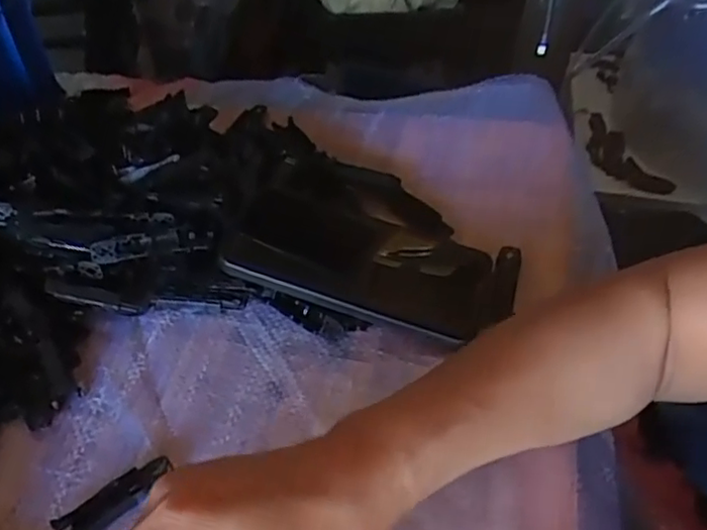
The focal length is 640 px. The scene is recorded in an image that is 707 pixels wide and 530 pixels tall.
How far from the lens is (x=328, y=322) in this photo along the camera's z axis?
0.40 meters

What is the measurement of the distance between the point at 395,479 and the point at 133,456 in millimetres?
186

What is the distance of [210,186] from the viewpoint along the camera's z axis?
45.1cm

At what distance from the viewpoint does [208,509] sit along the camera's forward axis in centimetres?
19.2

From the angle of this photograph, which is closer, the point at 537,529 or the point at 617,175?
the point at 537,529

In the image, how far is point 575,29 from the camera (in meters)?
1.20

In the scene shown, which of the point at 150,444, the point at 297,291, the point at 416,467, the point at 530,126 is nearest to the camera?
the point at 416,467

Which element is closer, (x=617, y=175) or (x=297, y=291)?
(x=297, y=291)

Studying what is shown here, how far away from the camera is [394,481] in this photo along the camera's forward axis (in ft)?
0.73

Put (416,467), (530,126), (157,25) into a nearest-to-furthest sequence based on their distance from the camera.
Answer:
(416,467) < (530,126) < (157,25)

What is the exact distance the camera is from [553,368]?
0.29 metres

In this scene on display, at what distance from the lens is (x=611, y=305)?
0.32 m

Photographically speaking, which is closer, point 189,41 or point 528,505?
point 528,505

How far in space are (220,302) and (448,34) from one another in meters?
1.00

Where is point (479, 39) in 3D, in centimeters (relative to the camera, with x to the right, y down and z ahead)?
(23.1, -41.6, 127.0)

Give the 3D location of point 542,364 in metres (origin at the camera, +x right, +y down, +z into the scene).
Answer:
(0.084, 0.046, 0.292)

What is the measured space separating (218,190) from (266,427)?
0.17 meters

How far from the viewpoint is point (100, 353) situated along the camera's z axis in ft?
1.31

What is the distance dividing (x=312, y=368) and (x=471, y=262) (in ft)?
0.43

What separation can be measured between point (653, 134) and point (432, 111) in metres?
0.45

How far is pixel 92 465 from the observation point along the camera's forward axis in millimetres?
343

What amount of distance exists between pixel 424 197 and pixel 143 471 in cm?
28.0

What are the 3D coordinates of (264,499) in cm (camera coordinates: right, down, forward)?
(-2.8, 7.5, 19.7)
